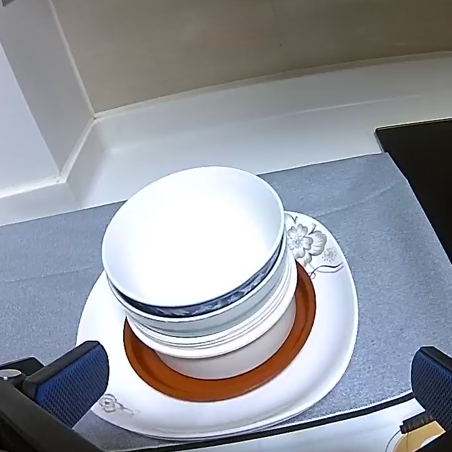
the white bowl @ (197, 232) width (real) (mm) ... 115
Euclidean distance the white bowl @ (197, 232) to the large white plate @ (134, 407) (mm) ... 124
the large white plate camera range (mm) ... 287
